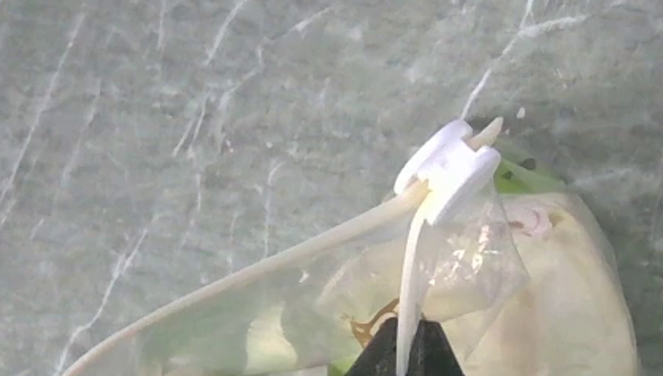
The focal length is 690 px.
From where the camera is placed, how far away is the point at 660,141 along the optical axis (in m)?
0.274

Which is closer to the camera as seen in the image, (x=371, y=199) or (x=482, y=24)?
(x=482, y=24)

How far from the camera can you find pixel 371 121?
343 mm

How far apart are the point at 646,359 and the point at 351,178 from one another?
0.166m

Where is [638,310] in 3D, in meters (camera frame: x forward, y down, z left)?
(0.282, 0.053, -0.134)

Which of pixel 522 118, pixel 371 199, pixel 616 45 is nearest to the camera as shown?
pixel 616 45

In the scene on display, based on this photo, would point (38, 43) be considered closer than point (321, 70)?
No

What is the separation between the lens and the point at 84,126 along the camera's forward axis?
0.444 m

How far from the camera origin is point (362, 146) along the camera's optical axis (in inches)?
13.67

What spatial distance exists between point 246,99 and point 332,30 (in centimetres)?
6.2

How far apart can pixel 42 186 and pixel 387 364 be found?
0.406 metres

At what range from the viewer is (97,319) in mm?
454

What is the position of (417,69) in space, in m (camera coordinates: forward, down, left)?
(0.329, -0.056, -0.042)

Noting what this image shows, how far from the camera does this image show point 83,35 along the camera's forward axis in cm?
43.8

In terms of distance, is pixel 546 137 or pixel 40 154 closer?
pixel 546 137

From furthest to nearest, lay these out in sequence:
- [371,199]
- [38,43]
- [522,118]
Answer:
[38,43] > [371,199] > [522,118]

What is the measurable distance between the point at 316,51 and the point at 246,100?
50mm

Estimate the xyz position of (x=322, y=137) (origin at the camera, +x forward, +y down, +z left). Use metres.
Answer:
(0.359, -0.025, 0.003)

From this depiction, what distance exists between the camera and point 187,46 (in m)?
0.399

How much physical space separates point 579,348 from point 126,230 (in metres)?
0.321

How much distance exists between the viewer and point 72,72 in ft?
1.463

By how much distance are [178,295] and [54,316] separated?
0.109 m

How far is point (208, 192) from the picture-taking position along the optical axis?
1.312 ft
